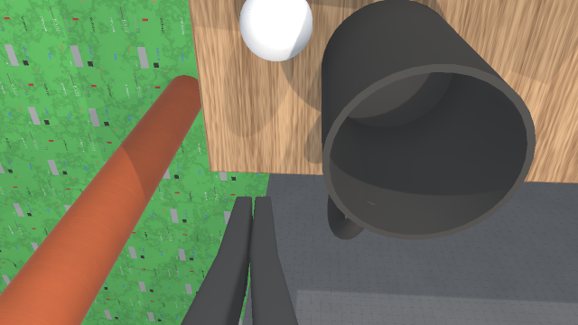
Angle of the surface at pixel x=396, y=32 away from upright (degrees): 0
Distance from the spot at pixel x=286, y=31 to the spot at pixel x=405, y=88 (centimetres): 9.0
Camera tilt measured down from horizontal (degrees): 57
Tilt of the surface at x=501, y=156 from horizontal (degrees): 90
